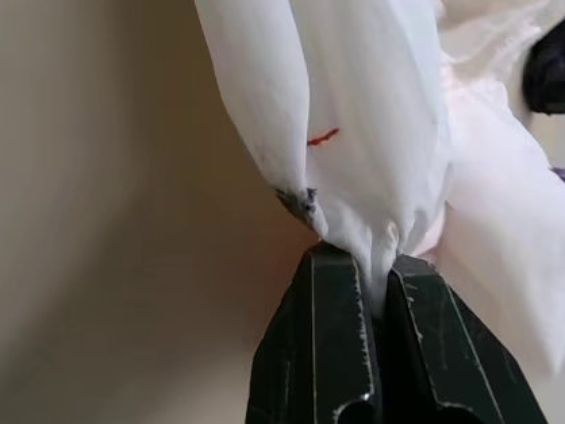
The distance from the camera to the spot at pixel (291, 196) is 8 cm.
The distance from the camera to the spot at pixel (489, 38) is 19 cm.
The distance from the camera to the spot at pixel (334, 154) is 8 cm.
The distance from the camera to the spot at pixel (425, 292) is 7 cm.
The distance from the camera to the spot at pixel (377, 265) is 8 cm.
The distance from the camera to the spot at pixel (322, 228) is 8 cm.
